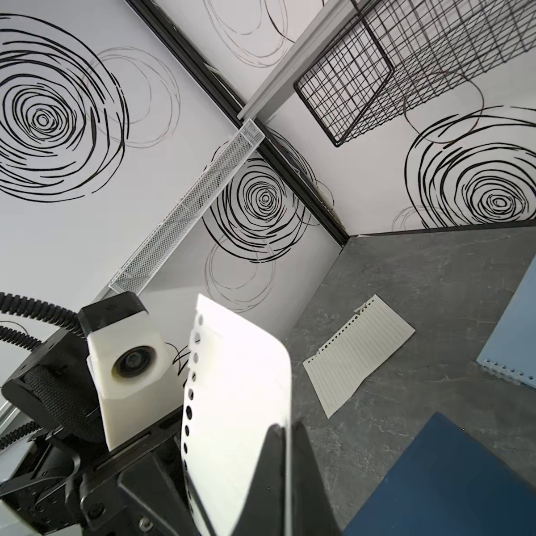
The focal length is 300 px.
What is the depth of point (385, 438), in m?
0.428
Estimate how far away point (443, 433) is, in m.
0.380
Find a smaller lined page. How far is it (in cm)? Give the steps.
Pixel: (358, 353)
Edges: (315, 391), (395, 311)
Apparent size = √((395 - 315)² + (391 - 311)²) = 113 px
True size ≈ 20.8 cm
Distance = focal length · true size / apparent size = 300 · 20.8 / 113 = 55.2 cm
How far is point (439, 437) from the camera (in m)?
0.381
